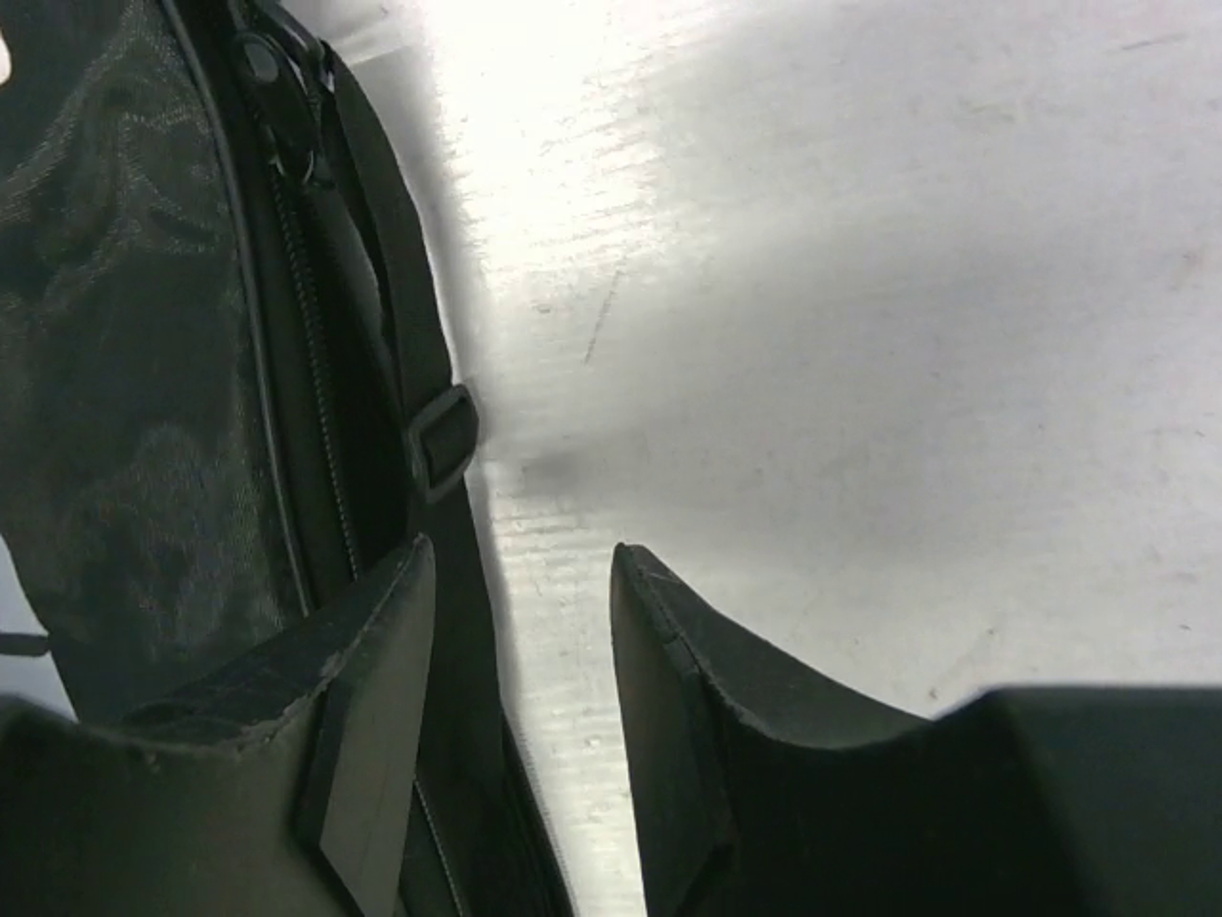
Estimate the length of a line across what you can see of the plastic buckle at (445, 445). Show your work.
Real span ≈ 1.4 cm
Endpoints: (419, 414), (465, 468)
Span in pixels = √((465 − 419)² + (468 − 414)²) = 71 px
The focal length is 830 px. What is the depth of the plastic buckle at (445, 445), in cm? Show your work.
Depth = focal length × real span / span in pixels = 830 × 1.4 / 71 = 16.4 cm
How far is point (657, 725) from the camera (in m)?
0.094
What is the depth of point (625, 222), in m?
0.148
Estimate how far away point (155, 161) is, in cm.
14.8
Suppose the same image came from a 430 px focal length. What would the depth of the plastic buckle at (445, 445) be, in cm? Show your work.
Depth = focal length × real span / span in pixels = 430 × 1.4 / 71 = 8.5 cm
